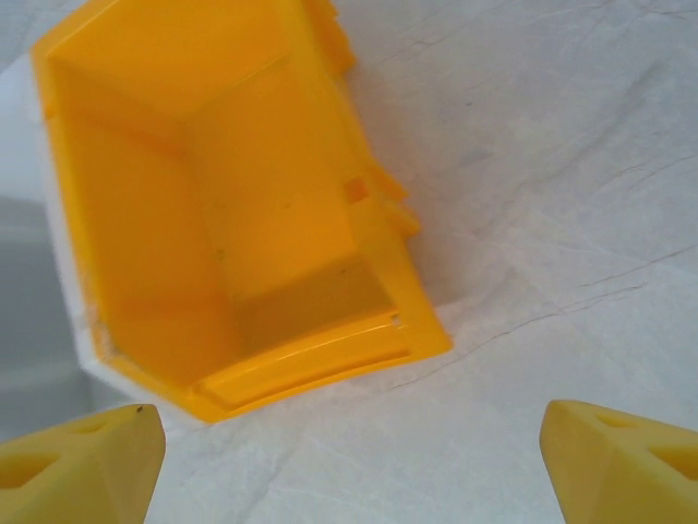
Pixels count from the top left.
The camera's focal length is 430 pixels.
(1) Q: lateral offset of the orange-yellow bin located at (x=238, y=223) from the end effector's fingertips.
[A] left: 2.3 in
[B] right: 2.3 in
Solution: [A]
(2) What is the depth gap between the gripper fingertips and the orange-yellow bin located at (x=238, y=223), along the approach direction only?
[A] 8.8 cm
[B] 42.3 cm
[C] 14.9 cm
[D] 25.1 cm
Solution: [C]
